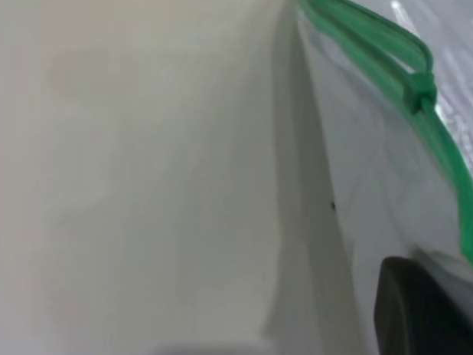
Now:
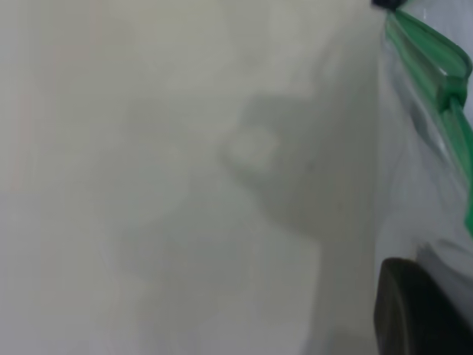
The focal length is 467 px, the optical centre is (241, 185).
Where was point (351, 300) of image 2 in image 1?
[267, 177]
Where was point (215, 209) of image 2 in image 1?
[133, 93]
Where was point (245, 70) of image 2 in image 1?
out of view
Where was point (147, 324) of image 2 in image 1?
[61, 202]
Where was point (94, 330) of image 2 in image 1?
[3, 208]
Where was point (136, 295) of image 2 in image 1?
[49, 175]
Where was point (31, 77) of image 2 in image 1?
out of view
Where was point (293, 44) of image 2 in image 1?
out of view
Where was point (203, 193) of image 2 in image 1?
[120, 77]
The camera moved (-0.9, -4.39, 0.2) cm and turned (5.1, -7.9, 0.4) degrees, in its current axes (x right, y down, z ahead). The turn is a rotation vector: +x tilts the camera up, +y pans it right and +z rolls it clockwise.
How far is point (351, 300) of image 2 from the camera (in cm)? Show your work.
Same point in image 1: (267, 177)
Lens distortion: small
With the camera's turn undone = (267, 177) rotated by (-5.1, 7.9, -0.4) degrees = (333, 219)
Parallax in y = 219 - 300 = -81 px
Pixels from centre = 219 - 185 = 34 px
Depth = (focal length * move down - pixels from centre * move ahead) / parallax = (467 * (-4.39) - 34 * 0.2) / (-81) = (-2050.13 - 6.8) / (-81) = -2056.93 / (-81) = 25.4 cm
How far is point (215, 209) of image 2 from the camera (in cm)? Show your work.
Same point in image 1: (133, 93)
Lens distortion: small
With the camera's turn undone = (133, 93) rotated by (-5.1, 7.9, -0.4) degrees = (200, 138)
Parallax in y = 138 - 209 = -71 px
Pixels from centre = 138 - 185 = -47 px
Depth = (focal length * move down - pixels from centre * move ahead) / parallax = (467 * (-4.39) - (-47) * 0.2) / (-71) = (-2050.13 - (-9.4)) / (-71) = -2040.73 / (-71) = 28.7 cm
